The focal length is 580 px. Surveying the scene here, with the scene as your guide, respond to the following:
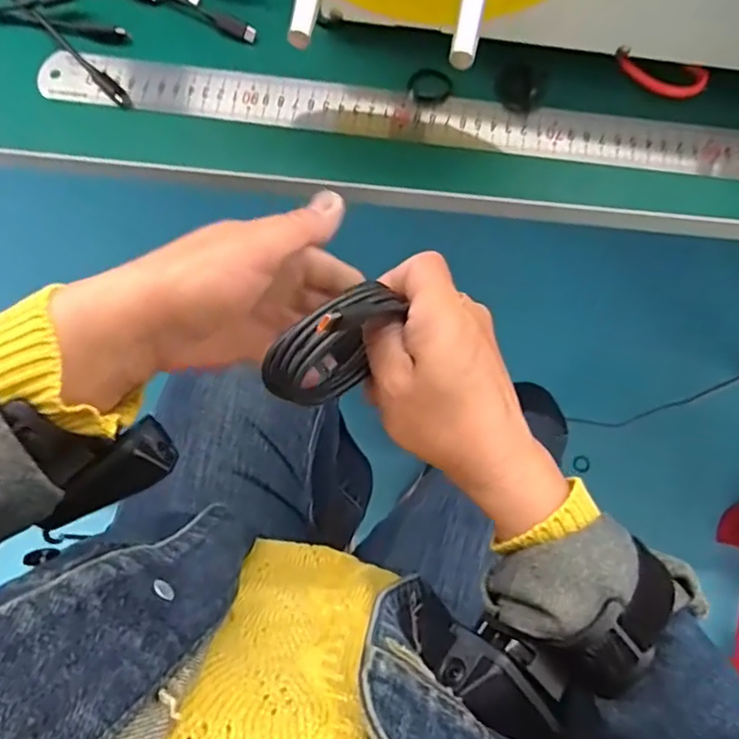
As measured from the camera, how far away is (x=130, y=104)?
0.381 m

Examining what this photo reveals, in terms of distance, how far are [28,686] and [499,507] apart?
180mm

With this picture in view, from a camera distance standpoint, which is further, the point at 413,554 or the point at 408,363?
the point at 413,554

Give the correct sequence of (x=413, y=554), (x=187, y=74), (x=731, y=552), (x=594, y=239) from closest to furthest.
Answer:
(x=187, y=74), (x=413, y=554), (x=731, y=552), (x=594, y=239)

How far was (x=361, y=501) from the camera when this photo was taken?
726 mm

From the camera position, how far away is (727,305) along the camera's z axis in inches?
43.54

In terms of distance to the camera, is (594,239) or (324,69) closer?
(324,69)

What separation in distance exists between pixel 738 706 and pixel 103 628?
24.7 cm

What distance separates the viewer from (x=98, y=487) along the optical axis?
10.85 inches

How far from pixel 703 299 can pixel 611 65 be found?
2.918ft

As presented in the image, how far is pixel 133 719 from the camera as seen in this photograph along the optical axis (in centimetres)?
14.1

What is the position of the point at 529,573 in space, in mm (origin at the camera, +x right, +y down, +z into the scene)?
(68, 87, 248)

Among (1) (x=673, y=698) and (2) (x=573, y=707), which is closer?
(1) (x=673, y=698)

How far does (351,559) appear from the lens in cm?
33.2

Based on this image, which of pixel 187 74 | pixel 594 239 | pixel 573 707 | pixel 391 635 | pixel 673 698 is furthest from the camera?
pixel 594 239

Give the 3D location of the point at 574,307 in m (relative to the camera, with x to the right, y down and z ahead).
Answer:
(0.440, -0.133, 1.248)

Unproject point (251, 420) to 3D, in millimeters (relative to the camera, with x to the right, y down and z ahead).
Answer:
(-96, 42, 475)

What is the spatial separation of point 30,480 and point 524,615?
0.214 m

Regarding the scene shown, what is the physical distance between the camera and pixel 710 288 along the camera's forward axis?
1.118m

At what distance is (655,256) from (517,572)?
107.6 centimetres

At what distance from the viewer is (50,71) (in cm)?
38.9

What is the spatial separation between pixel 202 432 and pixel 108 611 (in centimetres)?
31.5

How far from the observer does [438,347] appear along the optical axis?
0.812ft
